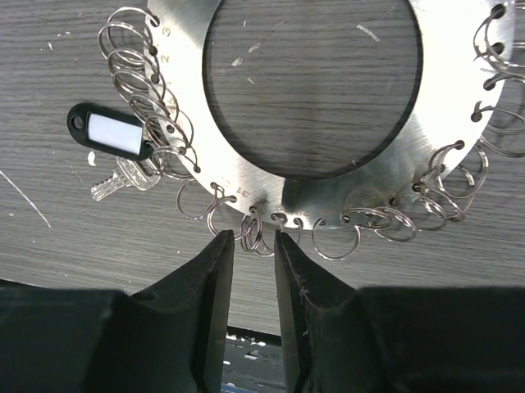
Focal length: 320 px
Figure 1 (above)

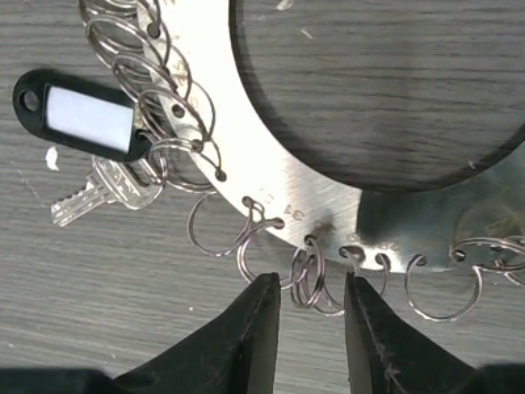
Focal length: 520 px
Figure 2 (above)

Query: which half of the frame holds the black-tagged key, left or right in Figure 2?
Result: left
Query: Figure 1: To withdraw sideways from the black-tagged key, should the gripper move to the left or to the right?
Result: right
